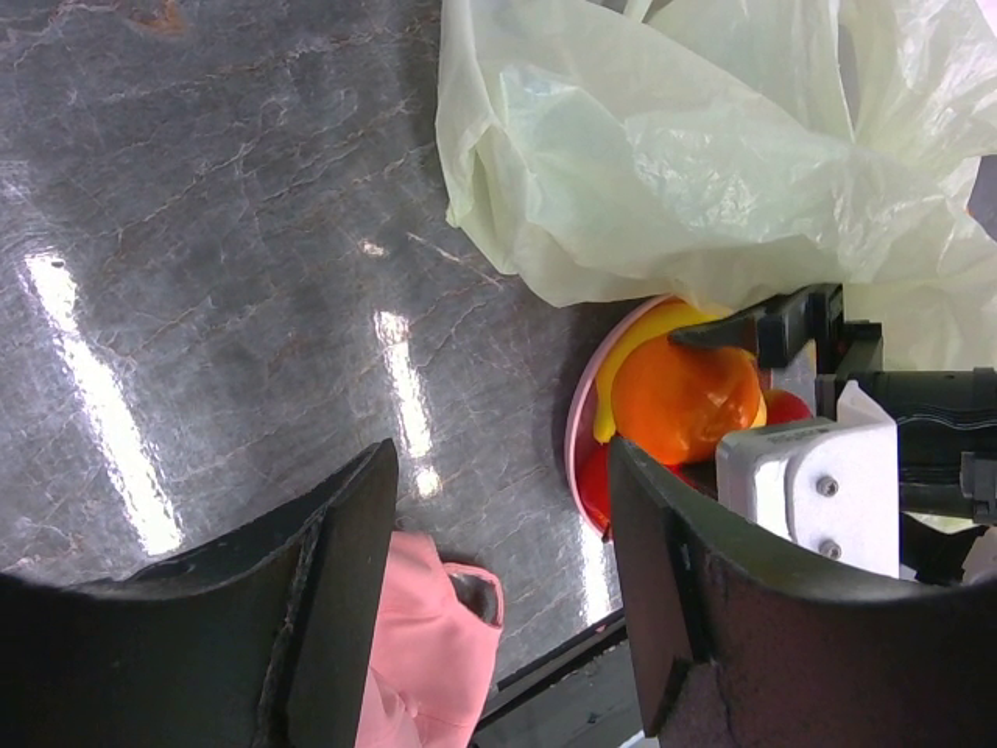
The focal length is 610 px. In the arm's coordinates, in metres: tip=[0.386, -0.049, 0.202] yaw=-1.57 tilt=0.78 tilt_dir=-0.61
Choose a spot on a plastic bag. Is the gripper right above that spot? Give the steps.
Plastic bag: pixel (711, 94)
Spot straight below the gripper: (317, 327)
Offset right in the picture ≈ 0.130 m
Offset up in the picture ≈ 0.101 m
Picture right, in the arm's axes = (cos(yaw), sin(yaw)) = (cos(-1.57), sin(-1.57)) = (0.001, -1.000)
Picture up, in the arm's axes = (-sin(yaw), cos(yaw)) = (1.000, 0.001)
Move = offset right × picture right + offset up × picture up = 0.130 × (0.001, -1.000) + 0.101 × (1.000, 0.001) = (0.101, -0.130) m
Target = tip + move = (0.386, -0.049) + (0.101, -0.130) = (0.487, -0.179) m
Distance to move = √(0.101² + (-0.130)²) = 0.165 m
Lined up (within 0.02 m)? 0.165 ≥ 0.02, so no
